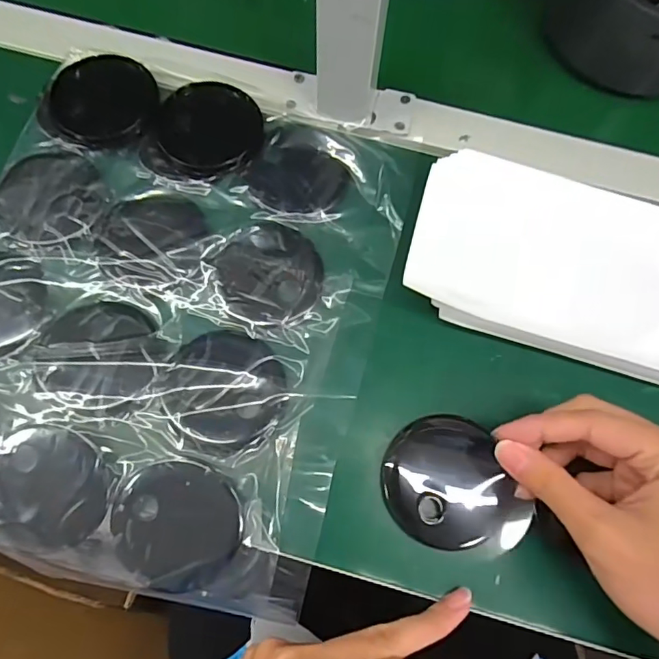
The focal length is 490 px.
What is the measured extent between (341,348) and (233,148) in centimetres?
16.8

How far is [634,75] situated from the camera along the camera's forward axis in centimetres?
39.4

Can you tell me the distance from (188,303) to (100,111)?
0.164 meters

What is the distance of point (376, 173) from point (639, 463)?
0.244 m

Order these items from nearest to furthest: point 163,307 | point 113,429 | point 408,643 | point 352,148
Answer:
point 408,643 → point 113,429 → point 163,307 → point 352,148

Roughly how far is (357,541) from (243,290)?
0.568 feet

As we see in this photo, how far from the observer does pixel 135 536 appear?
28.8 cm

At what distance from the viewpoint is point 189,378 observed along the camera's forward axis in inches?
12.17

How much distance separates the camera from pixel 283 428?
0.307 meters

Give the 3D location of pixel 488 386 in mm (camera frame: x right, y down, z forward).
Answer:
(105, 38, 327)

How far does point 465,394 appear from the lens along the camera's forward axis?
325mm

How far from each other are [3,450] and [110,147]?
0.714 ft

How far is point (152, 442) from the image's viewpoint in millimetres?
295

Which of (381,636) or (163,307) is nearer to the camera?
(381,636)

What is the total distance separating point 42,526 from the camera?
0.289 m

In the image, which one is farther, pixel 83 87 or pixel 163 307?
pixel 83 87

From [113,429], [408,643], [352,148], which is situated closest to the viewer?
[408,643]

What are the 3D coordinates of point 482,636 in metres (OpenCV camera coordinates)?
(0.118, 0.236, 0.379)

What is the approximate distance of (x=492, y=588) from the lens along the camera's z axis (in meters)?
0.293

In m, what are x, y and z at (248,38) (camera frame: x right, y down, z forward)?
(-0.145, -0.521, 0.883)

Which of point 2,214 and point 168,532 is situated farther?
point 2,214

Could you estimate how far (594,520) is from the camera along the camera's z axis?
245 mm

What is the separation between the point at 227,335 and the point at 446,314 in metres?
0.145
